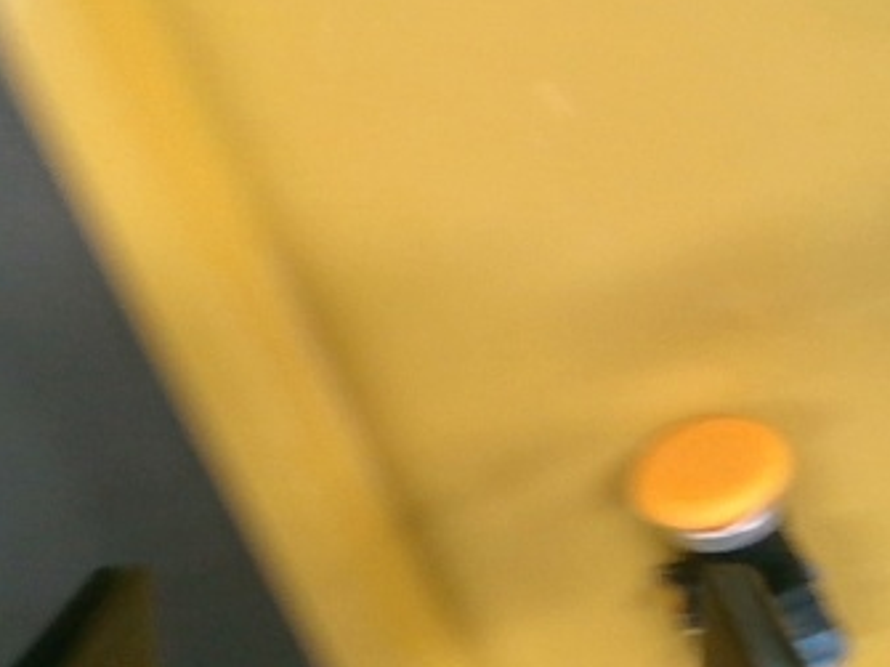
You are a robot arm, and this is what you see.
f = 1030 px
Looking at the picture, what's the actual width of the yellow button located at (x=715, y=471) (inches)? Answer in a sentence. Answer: For the yellow button located at (x=715, y=471), the width is 1.6in.
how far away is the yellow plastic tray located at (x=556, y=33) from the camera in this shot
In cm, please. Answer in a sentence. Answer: The range from the camera to the yellow plastic tray located at (x=556, y=33) is 24.0cm.
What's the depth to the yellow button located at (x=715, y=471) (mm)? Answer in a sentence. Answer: In camera coordinates, the yellow button located at (x=715, y=471) has a depth of 248mm.
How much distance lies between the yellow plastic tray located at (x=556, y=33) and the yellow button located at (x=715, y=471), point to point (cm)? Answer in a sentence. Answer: From the yellow plastic tray located at (x=556, y=33) to the yellow button located at (x=715, y=471) it is 11.1cm.
